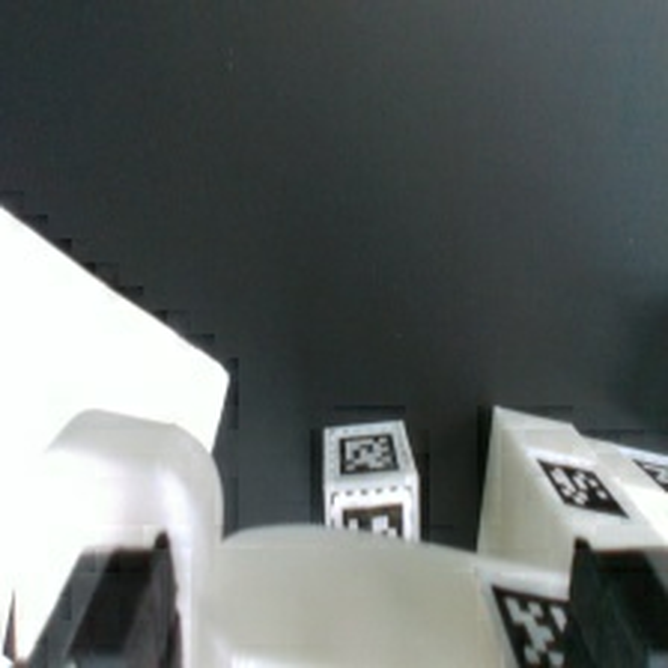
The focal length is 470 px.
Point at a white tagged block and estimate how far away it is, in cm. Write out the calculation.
Position in the image: (371, 478)
Edge pixels: (326, 485), (416, 479)
Apparent span = sqrt((416 - 326)**2 + (485 - 479)**2) = 90 px
Real span ~ 2.9 cm
Distance = focal length * real span / apparent span = 470 * 2.9 / 90 = 15.1 cm
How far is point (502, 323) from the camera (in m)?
0.176
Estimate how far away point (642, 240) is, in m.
0.174
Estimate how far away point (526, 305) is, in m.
0.175
